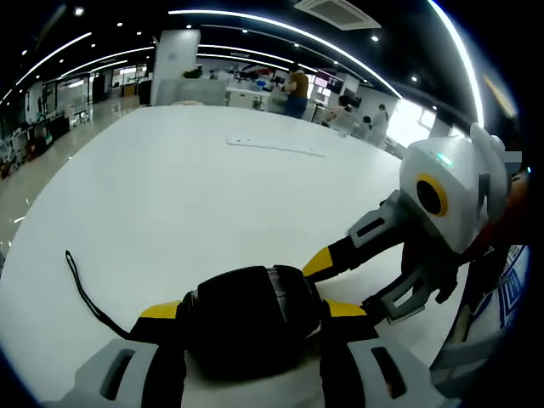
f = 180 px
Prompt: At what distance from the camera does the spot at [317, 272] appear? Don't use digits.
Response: fifteen centimetres

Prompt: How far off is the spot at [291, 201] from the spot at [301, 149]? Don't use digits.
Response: thirty centimetres

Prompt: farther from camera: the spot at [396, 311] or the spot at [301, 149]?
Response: the spot at [301, 149]

